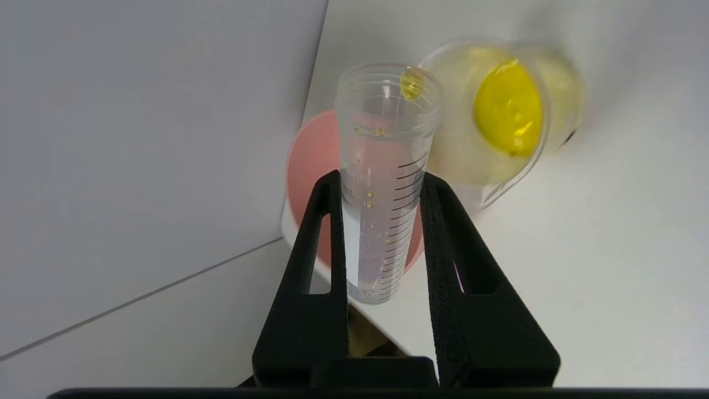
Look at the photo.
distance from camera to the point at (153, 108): 10.9 inches
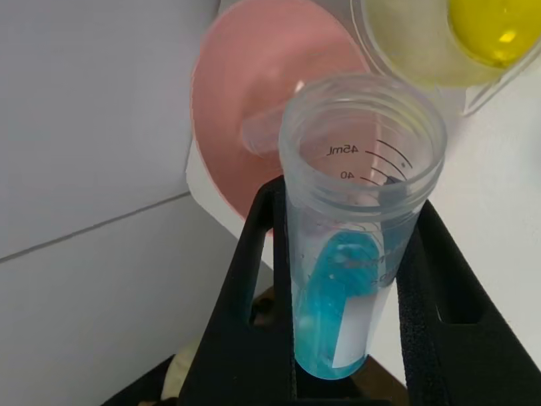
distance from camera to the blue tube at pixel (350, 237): 3.8 inches
